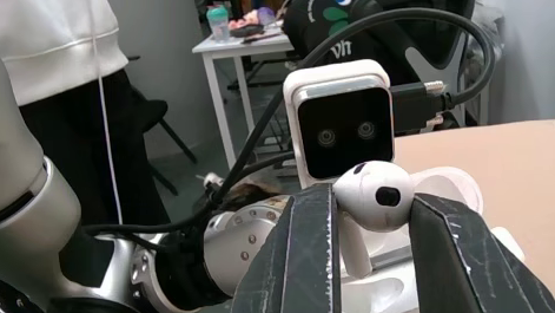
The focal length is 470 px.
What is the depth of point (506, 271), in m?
0.068
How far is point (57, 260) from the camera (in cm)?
28.7
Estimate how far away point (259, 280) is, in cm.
6.6
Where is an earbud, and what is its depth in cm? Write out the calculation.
Location: (375, 191)
Endpoints: (373, 162), (373, 230)
Apparent size = 230 - 162 = 68 px
Physical size ≈ 1.5 cm
Distance = focal length × physical size / apparent size = 470 × 1.5 / 68 = 10.4 cm
